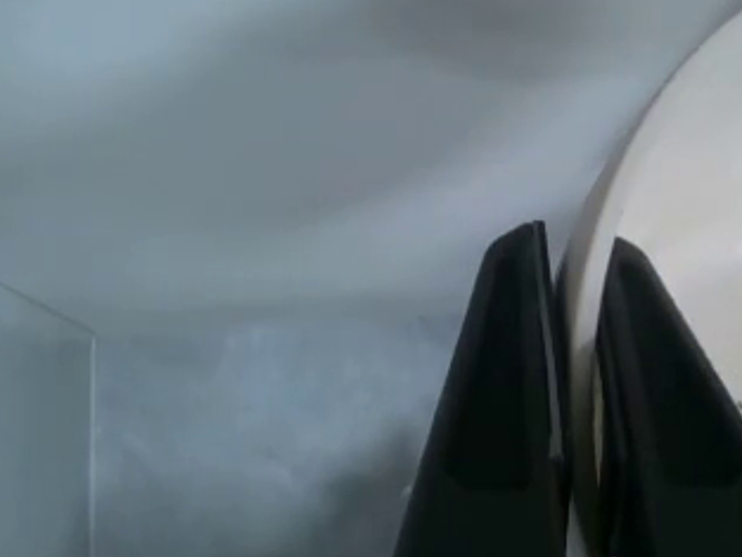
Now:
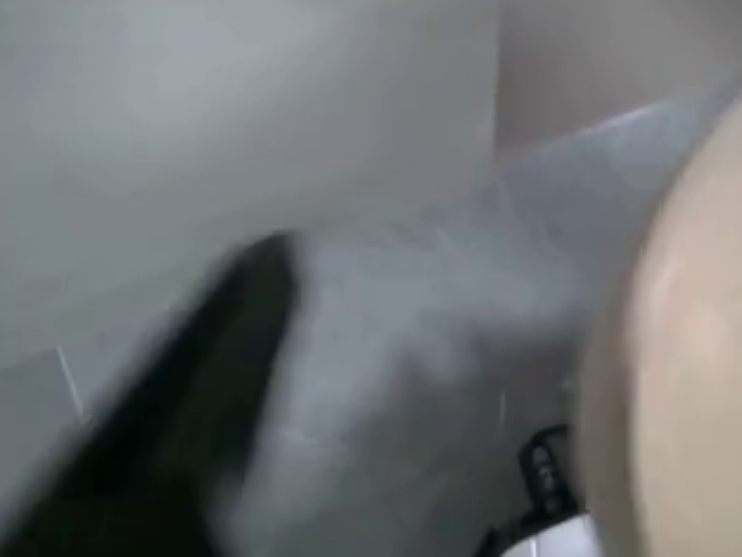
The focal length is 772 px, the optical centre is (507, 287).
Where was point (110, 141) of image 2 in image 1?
[405, 211]
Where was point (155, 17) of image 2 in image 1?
[521, 160]
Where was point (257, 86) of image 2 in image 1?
[507, 205]
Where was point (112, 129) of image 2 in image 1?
[416, 205]
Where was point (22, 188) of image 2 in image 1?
[325, 222]
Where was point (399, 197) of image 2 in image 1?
[467, 297]
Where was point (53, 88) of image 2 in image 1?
[431, 178]
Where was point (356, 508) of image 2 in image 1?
[315, 554]
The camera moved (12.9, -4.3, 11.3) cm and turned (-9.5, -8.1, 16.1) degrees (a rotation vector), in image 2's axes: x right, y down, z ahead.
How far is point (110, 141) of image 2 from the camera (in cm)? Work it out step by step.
Match in image 1: (405, 211)
Lens distortion: small
Without the rotation = (405, 211) rotated by (9.5, 8.1, -16.1) degrees = (477, 98)
Shift in x = 477 - 110 = 367 px
Pixels from centre = 477 - 507 = -30 px
Depth = (focal length * move right - pixels from centre * move ahead) / shift = (772 * 12.9 - (-30) * 11.3) / 367 = (9958.8 - (-339)) / 367 = 10297.8 / 367 = 28.1 cm
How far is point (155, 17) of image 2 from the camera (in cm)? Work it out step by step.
Match in image 1: (521, 160)
Lens distortion: small
Without the rotation = (521, 160) rotated by (9.5, 8.1, -16.1) degrees = (576, 9)
Shift in x = 576 - 155 = 421 px
Pixels from centre = 576 - 507 = 69 px
Depth = (focal length * move right - pixels from centre * move ahead) / shift = (772 * 12.9 - 69 * 11.3) / 421 = (9958.8 - 779.7) / 421 = 9179.1 / 421 = 21.8 cm
